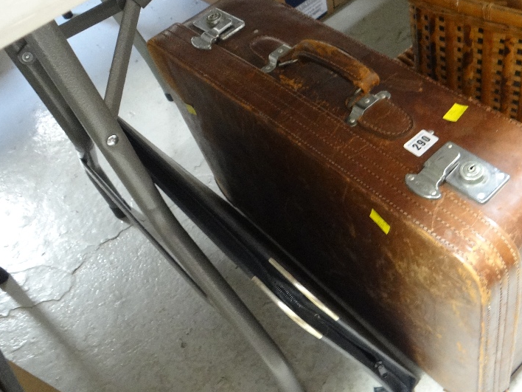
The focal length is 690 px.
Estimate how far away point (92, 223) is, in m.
1.36
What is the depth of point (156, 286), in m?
1.25
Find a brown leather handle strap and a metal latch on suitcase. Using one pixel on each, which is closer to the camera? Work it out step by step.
Brown leather handle strap: at (335, 63), depth ≈ 83.0 cm
Metal latch on suitcase: at (457, 175), depth ≈ 75.4 cm
Depths: 75.4 < 83.0
Answer: metal latch on suitcase
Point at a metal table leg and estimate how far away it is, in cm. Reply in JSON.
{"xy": [152, 202], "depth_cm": 78.9}
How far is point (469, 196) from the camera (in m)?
0.74
